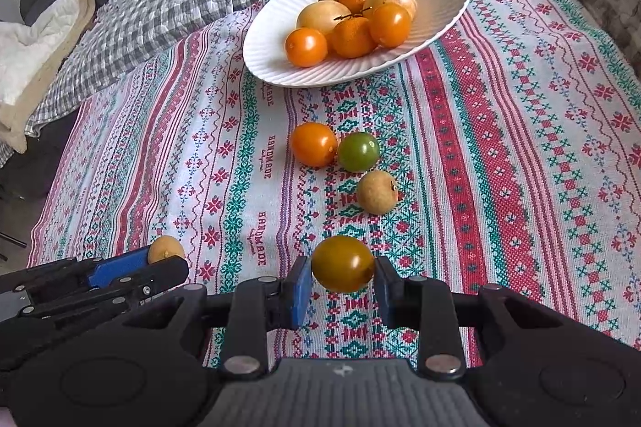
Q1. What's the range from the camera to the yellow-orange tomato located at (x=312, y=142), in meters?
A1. approx. 0.228 m

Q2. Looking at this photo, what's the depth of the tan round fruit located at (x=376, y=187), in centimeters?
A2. approx. 19.3 cm

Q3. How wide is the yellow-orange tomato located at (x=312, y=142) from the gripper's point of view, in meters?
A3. approx. 0.034 m

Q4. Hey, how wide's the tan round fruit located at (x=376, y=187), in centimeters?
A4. approx. 2.4 cm

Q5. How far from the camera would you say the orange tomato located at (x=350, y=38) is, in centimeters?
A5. approx. 24.5 cm

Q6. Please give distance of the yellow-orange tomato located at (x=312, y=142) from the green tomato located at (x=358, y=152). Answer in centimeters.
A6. approx. 3.4 cm

